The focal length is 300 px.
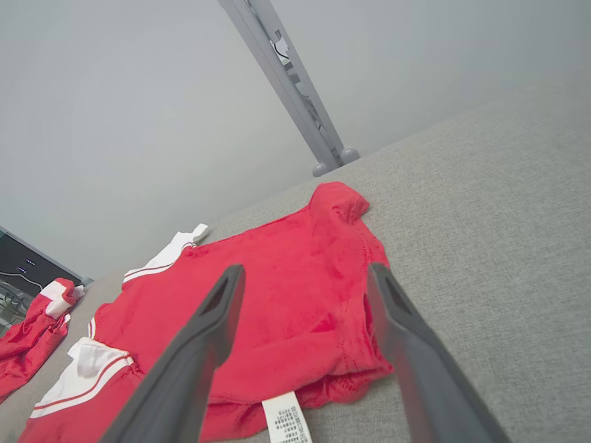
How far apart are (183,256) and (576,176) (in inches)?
16.39

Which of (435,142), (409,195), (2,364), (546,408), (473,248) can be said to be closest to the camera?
(546,408)

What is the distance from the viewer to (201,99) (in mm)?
629

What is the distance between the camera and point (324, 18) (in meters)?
0.531

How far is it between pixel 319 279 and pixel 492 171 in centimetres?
17.2

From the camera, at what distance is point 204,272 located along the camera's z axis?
1.180ft

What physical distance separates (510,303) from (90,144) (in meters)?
0.833

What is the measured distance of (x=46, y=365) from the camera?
1.441 ft

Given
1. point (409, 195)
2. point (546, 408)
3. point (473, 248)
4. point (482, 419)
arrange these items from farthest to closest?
1. point (409, 195)
2. point (473, 248)
3. point (546, 408)
4. point (482, 419)

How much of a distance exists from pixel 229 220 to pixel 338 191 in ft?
0.768

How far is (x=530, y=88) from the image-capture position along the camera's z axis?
1.054 feet

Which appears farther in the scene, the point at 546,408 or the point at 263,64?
the point at 263,64

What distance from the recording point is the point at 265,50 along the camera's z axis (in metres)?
0.570

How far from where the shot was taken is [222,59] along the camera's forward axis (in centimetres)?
58.0

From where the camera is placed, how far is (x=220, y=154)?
0.703m

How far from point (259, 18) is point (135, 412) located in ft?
2.053

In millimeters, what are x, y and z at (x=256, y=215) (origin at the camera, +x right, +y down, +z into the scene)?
(-55, -8, 431)

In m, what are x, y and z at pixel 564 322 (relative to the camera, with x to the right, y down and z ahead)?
(0.141, 0.053, 0.148)

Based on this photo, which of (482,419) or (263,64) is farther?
(263,64)

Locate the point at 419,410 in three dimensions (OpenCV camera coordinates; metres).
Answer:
(0.027, 0.041, 0.061)

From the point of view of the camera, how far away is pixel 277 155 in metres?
0.695

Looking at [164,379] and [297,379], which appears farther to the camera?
[297,379]

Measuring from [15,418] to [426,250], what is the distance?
1.815ft
